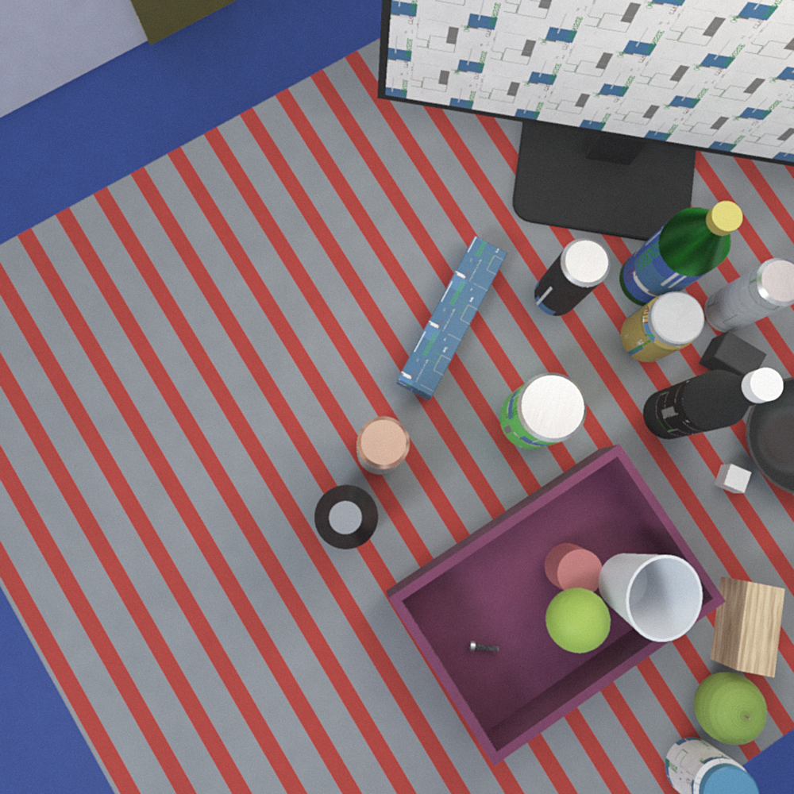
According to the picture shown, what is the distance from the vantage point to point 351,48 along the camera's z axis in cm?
172.0

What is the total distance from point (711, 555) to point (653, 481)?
10.8 cm

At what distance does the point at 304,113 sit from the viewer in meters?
0.971

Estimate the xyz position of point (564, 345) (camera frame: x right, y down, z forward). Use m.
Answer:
(0.202, -0.062, 0.946)

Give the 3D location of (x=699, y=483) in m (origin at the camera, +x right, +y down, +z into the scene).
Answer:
(0.359, 0.102, 0.931)

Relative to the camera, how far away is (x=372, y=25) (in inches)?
68.13

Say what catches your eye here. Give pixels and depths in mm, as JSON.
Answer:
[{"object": "cup", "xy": [653, 593], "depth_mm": 852}, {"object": "can", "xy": [572, 276], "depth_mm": 819}]

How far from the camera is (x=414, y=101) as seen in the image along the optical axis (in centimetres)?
87.9

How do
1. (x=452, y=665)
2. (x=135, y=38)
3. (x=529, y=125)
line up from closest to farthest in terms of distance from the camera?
(x=452, y=665)
(x=529, y=125)
(x=135, y=38)

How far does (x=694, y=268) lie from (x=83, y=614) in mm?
759

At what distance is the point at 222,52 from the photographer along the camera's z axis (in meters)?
1.704

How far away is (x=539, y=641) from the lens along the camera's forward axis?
893 mm

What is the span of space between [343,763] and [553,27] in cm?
78.3

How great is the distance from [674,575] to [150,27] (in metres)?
1.500

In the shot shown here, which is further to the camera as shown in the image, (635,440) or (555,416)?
(635,440)

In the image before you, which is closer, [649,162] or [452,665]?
[452,665]

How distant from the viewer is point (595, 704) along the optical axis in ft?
2.916

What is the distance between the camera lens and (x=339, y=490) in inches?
30.37
